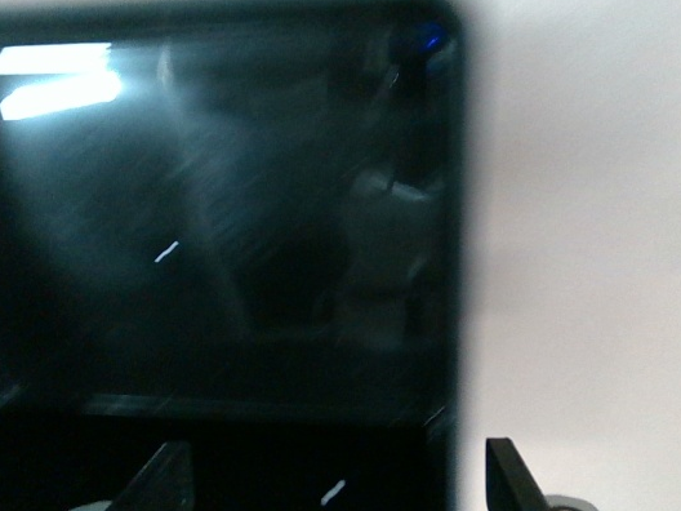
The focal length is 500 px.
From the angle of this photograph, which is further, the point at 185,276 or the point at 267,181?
the point at 185,276

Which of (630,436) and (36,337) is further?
(36,337)

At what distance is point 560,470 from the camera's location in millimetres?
303

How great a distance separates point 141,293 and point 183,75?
0.131 metres

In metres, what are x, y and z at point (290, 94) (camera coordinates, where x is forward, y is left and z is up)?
(0.241, 0.023, 0.076)

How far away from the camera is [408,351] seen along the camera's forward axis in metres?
0.287

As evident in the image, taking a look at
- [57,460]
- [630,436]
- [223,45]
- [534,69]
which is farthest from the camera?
[57,460]

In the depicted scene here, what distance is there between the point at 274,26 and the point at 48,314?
0.230 meters

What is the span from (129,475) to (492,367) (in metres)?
0.221

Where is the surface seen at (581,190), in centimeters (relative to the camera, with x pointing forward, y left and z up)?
(23.4, -11.6, 3.1)

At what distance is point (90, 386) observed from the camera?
1.128ft

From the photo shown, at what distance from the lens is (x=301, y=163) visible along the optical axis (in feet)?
0.833

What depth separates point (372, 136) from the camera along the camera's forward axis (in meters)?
0.241

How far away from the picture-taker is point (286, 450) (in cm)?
30.0

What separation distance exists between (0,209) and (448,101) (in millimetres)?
258

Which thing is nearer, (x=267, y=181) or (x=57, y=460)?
(x=267, y=181)

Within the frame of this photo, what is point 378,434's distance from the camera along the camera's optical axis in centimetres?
30.4

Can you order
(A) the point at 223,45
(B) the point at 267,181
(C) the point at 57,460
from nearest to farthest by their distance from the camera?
(A) the point at 223,45 → (B) the point at 267,181 → (C) the point at 57,460

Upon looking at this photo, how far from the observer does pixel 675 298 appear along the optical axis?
0.246 meters

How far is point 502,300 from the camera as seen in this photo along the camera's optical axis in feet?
0.866

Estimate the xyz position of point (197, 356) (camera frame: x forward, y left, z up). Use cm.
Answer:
(31.7, 8.9, -6.4)

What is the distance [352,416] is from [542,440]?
11.8 cm

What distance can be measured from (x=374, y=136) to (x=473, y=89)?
0.050 meters
